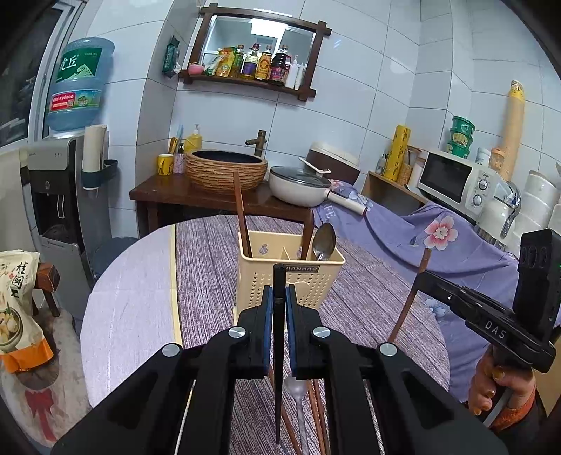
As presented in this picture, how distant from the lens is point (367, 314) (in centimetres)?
41.6

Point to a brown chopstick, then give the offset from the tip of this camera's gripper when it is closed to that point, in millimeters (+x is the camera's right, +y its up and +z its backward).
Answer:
[242,221], offset (-50, 54, -152)

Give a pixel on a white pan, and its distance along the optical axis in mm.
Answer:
[298,186], 851 mm

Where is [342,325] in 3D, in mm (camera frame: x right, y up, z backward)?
(120, -173, -376)

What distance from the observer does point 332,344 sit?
0.07 meters

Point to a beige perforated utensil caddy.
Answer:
(291, 280)

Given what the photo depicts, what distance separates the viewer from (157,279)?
0.37 meters

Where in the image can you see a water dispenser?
(60, 196)

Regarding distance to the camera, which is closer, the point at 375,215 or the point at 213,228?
the point at 213,228

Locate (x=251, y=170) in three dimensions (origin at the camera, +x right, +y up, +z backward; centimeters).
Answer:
(-11.7, 26.7, -85.3)

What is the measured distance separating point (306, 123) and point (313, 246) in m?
1.06

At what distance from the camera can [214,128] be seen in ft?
3.53

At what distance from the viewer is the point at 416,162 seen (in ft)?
3.32

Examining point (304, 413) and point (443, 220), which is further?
point (443, 220)

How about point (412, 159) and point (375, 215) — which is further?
point (412, 159)

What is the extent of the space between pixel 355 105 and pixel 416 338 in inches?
50.85

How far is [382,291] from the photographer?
0.50 metres

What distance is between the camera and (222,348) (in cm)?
7.0

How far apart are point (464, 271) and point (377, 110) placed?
111.0 cm

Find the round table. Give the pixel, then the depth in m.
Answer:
[133, 315], 0.284 m

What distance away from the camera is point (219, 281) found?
1.372 feet

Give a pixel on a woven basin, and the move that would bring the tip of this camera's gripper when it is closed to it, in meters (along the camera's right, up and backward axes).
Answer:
(226,170), offset (-0.209, 0.290, -0.665)

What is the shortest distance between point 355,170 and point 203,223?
0.85 metres
